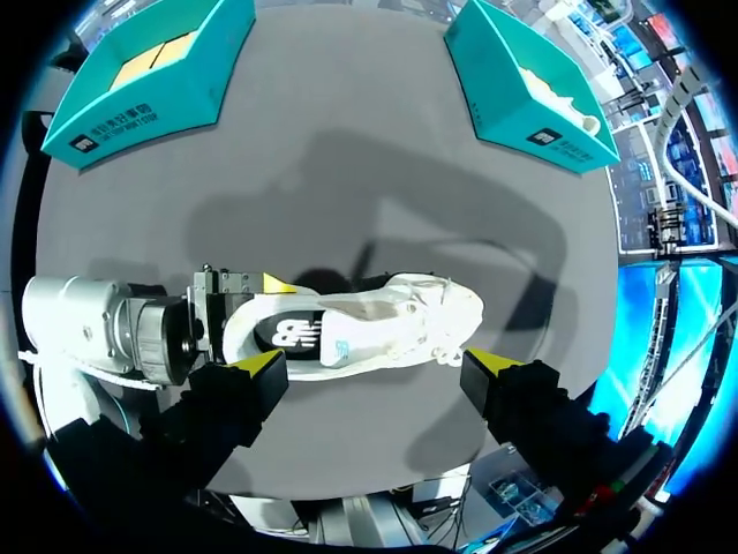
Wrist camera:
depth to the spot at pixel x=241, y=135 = 26 cm.
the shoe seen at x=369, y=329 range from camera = 20 cm.
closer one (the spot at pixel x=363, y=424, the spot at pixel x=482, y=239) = The spot at pixel x=363, y=424.
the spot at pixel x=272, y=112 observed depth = 27 cm.
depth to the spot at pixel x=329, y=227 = 29 cm.
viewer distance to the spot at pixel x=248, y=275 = 22 cm.
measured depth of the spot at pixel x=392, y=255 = 31 cm.
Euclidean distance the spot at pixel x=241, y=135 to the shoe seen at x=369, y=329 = 30 cm.
